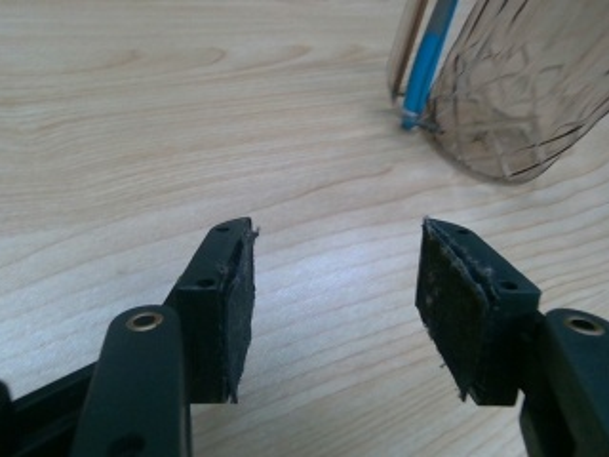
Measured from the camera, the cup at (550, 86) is 16 cm away.
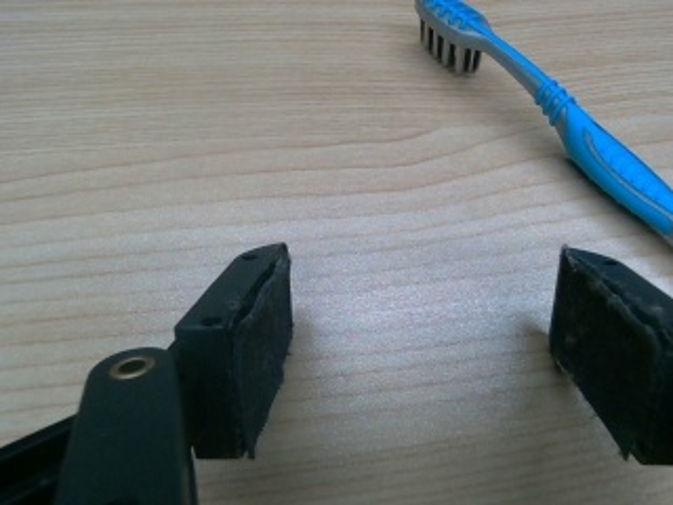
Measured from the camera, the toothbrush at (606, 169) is 11 cm away.
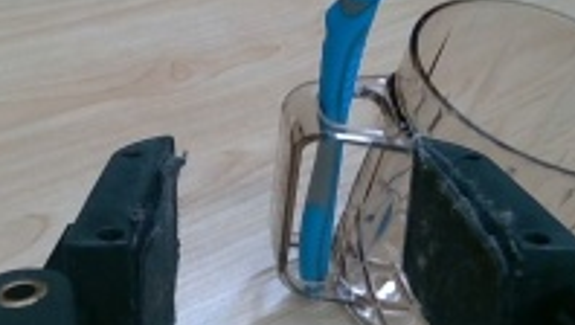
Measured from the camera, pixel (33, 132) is 26 cm away.
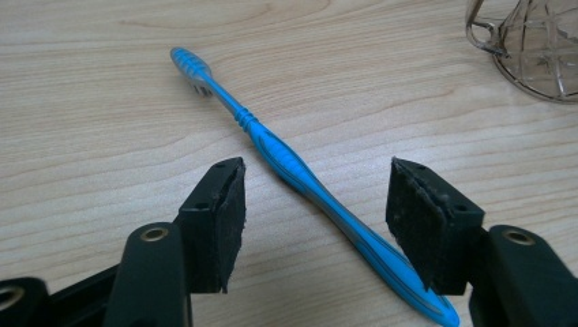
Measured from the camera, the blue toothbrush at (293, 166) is 14 cm away.
